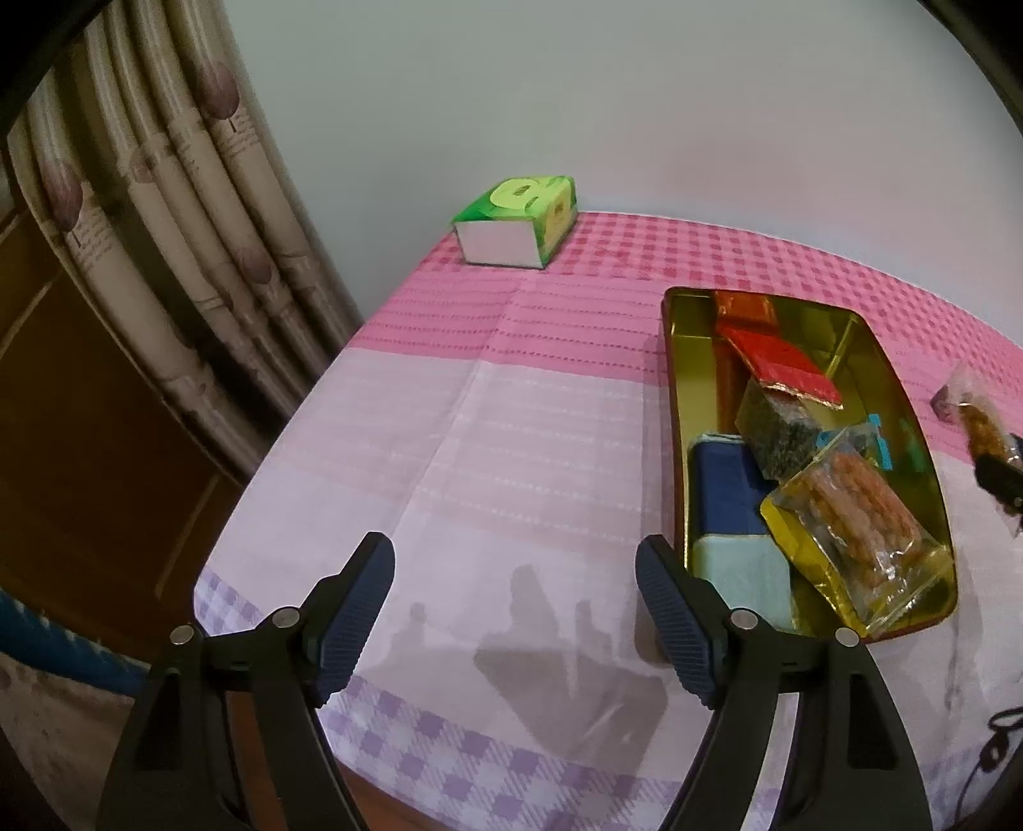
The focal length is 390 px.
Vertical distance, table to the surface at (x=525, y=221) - 2.1in
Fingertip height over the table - 3.0in
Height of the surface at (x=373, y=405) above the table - 0.0in
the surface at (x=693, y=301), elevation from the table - 1.4in
